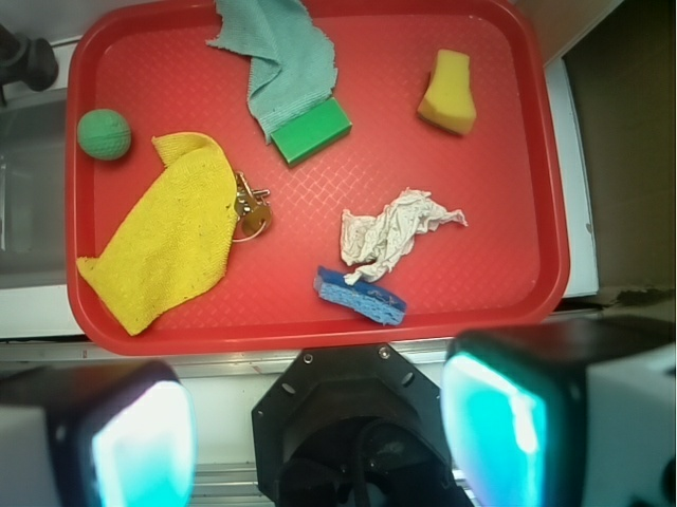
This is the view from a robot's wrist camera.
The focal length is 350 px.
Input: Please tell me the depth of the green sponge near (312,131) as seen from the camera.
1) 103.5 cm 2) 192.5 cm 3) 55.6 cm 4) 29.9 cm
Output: 4) 29.9 cm
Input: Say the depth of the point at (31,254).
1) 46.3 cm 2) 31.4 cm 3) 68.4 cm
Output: 2) 31.4 cm
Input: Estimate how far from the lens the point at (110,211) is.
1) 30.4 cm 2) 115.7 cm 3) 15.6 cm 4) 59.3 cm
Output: 1) 30.4 cm
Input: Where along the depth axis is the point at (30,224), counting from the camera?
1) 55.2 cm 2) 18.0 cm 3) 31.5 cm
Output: 3) 31.5 cm
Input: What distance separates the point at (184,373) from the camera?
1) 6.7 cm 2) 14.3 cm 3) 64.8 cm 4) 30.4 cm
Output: 4) 30.4 cm
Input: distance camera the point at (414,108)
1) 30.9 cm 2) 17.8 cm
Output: 1) 30.9 cm
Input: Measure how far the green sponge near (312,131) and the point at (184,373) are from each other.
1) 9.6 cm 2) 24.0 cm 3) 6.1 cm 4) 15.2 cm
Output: 2) 24.0 cm
